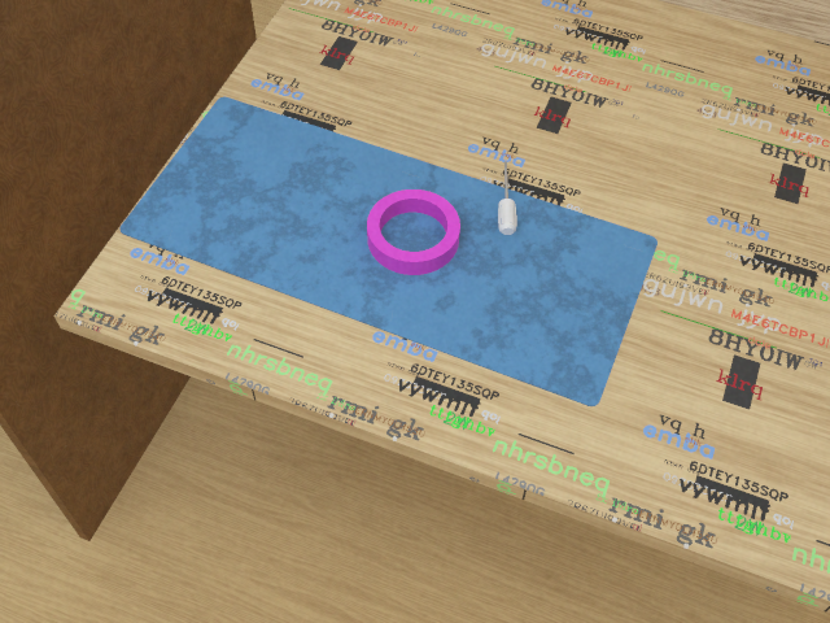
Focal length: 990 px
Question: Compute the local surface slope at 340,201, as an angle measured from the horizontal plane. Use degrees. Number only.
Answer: 0

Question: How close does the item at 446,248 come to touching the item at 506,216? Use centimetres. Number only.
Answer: 4.4

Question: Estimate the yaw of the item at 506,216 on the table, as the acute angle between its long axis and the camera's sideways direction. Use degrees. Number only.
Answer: 88

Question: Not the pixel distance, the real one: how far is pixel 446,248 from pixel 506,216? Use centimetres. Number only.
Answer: 8.5

